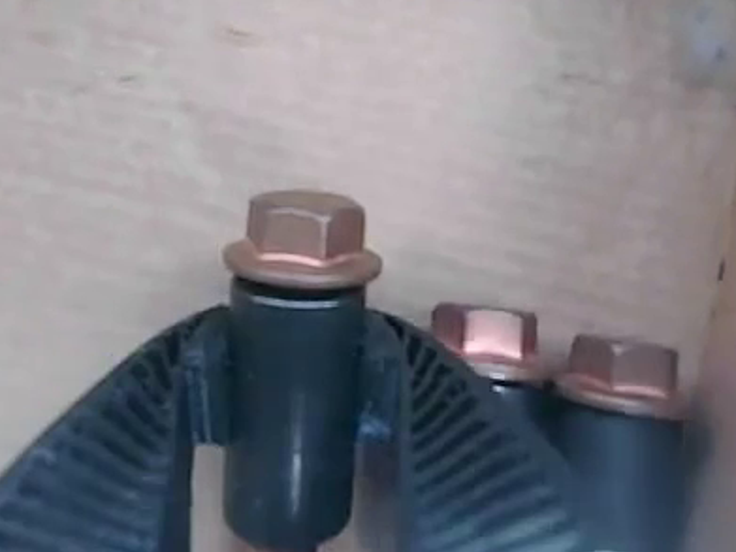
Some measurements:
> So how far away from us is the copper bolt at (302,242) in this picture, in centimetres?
11.3
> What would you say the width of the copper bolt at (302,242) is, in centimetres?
1.7
